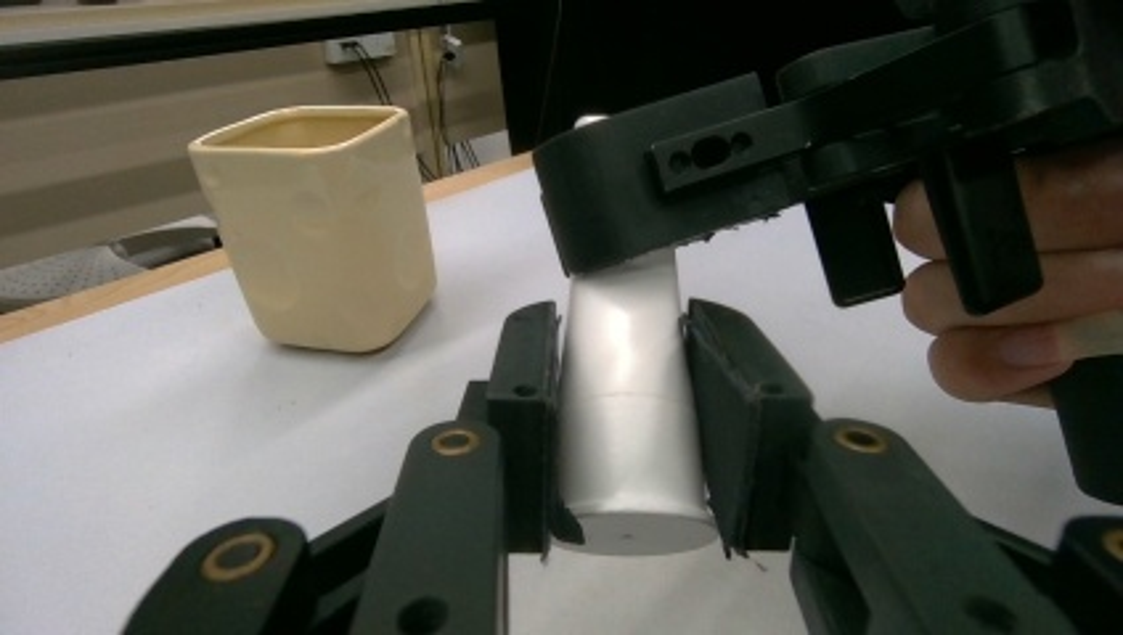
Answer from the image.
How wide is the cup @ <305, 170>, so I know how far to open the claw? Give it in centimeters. About 9.7 centimeters.
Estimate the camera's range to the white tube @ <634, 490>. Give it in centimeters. About 7.3 centimeters.
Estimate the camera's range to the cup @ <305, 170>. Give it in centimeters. About 24.0 centimeters.
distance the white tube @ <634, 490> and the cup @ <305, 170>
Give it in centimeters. About 22.1 centimeters.
